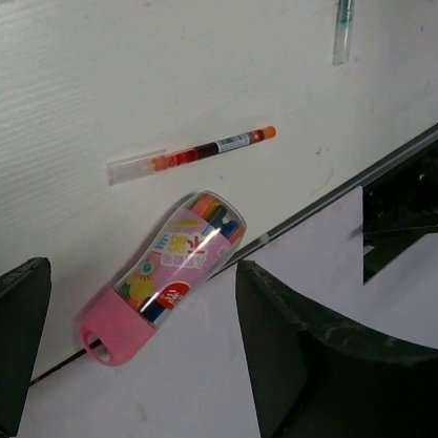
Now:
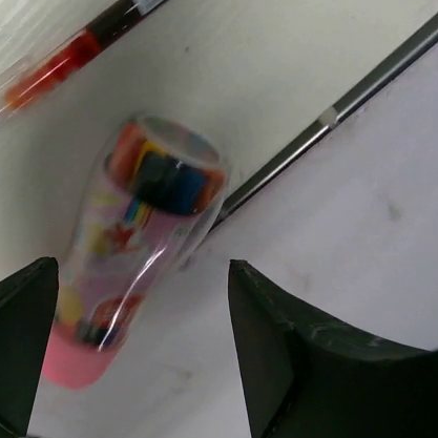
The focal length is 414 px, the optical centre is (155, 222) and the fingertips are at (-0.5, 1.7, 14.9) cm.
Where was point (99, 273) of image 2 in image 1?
[174, 265]
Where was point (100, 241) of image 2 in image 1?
[180, 245]
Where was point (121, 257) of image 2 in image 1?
[191, 257]
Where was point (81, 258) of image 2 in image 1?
[161, 255]
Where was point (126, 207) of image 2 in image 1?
[204, 228]
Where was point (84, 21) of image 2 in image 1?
[194, 145]
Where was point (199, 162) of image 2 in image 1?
[237, 218]
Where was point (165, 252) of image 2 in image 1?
[211, 262]
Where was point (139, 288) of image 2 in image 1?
[191, 281]
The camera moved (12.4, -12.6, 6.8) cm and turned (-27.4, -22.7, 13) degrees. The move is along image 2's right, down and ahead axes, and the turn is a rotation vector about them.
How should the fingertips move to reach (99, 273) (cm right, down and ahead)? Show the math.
Same point in image 1: (174, 265)
Lens distortion: small
Corrected for the turn = (174, 265) rotated by (27.4, 22.7, -13) degrees = (347, 22)
Disparity in y = 22 - 273 = -251 px
Pixels from centre = 22 - 222 = -200 px
Depth = (focal length * move down - pixels from centre * move ahead) / disparity = (414 * (-12.6) - (-200) * 6.8) / (-251) = (-5216.4 - (-1360)) / (-251) = -3856.4 / (-251) = 15.4 cm
Right of the camera = (x - centre x) * depth / focal length = (99 - 155) * 15.4 / 414 = -2.1 cm
Down from the camera = (y - centre y) * depth / focal length = (273 - 222) * 15.4 / 414 = 1.9 cm
Offset = (right, down, depth) - fingertips = (-2.1, 1.9, 15.4) - (-0.5, 1.7, 14.9) = (-1.6, 0.2, 0.5) cm
Between the fingers? yes
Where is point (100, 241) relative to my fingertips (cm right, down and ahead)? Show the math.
Same point in image 1: (180, 245)
Lens distortion: small
Corrected for the turn = (180, 245) rotated by (27.4, 22.7, -13) degrees = (352, -6)
Disparity in x = 352 - 100 = 252 px
Pixels from centre = 352 - 155 = 197 px
Depth = (focal length * move right - pixels from centre * move ahead) / disparity = (414 * 12.4 - 197 * 6.8) / 252 = (5133.6 - 1339.6) / 252 = 3794 / 252 = 15.1 cm
Right of the camera = (x - centre x) * depth / focal length = (100 - 155) * 15.1 / 414 = -2.0 cm
Down from the camera = (y - centre y) * depth / focal length = (241 - 222) * 15.1 / 414 = 0.7 cm
Offset = (right, down, depth) - fingertips = (-2.0, 0.7, 15.1) - (-0.5, 1.7, 14.9) = (-1.5, -1.0, 0.2) cm
Between the fingers? maybe
